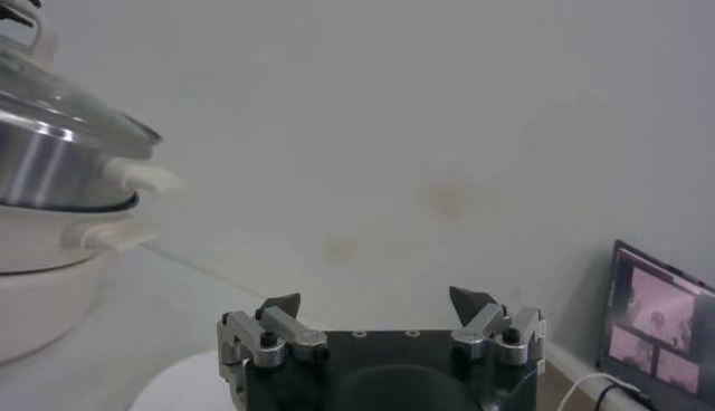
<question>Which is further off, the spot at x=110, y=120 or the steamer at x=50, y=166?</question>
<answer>The spot at x=110, y=120</answer>
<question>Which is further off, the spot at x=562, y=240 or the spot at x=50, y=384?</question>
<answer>The spot at x=562, y=240</answer>
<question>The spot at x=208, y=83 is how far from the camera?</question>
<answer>66.6 centimetres</answer>
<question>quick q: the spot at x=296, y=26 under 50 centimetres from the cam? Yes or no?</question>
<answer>No</answer>
